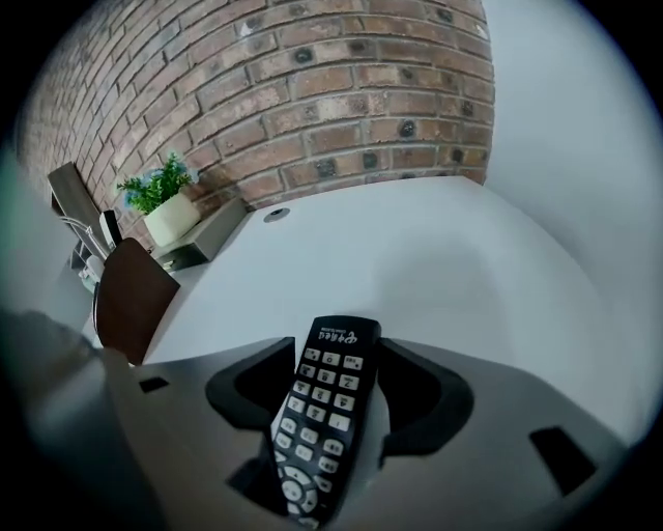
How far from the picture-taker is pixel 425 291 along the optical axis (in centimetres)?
13.0

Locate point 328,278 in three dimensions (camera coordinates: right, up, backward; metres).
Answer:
(-0.006, -0.015, -0.164)

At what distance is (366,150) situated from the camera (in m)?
0.289

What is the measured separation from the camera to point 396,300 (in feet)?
0.429

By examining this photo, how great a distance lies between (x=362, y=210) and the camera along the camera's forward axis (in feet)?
0.835

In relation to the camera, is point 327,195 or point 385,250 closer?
point 385,250

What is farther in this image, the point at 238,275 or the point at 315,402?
the point at 238,275

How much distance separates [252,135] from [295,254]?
283mm

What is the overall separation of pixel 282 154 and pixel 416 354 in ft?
1.259

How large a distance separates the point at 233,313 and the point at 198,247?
0.157 m

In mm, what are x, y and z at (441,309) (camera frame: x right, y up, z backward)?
(91, -39, -115)

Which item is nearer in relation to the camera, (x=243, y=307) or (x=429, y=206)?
(x=243, y=307)

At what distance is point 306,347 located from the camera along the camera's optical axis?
0.344 ft

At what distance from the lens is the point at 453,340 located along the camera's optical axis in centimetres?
9.6

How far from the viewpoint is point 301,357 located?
104 mm

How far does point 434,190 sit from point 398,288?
26.1 centimetres

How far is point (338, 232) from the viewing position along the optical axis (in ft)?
0.719
